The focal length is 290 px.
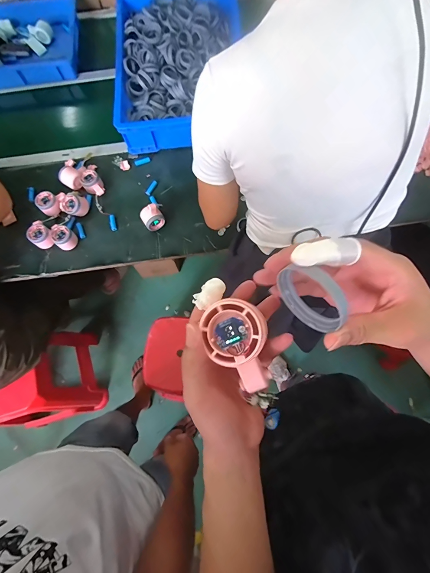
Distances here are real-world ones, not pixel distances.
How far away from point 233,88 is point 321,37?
0.12 m

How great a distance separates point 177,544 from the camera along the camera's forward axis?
457mm

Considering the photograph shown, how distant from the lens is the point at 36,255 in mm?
854

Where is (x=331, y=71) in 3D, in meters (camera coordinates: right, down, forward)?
(0.153, -0.282, 0.382)

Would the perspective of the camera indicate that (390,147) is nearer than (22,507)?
No

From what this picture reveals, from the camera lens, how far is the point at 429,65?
42.7 cm

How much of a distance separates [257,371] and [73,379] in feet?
4.71

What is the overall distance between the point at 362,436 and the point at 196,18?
1.22 m

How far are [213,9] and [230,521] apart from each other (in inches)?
53.29

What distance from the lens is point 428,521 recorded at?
241 mm

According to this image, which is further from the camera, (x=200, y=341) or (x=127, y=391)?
(x=127, y=391)

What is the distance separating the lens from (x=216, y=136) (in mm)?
432

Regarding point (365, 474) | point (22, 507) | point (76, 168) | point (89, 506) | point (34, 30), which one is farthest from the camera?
point (34, 30)

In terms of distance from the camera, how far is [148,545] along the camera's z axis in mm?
477

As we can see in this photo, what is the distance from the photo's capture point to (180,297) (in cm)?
151.3

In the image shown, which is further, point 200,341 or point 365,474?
point 365,474

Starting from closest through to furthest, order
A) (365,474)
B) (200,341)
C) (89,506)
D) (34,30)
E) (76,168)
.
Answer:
(200,341) < (365,474) < (89,506) < (76,168) < (34,30)

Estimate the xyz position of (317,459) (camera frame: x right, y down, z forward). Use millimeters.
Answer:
(121, 204, 344)

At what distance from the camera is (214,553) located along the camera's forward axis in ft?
0.87

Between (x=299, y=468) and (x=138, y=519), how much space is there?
1.092 ft

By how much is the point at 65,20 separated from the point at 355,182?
1.25 meters

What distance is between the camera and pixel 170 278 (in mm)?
1522

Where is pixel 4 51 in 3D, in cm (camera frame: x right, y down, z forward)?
(-73.4, -82.2, 101.9)
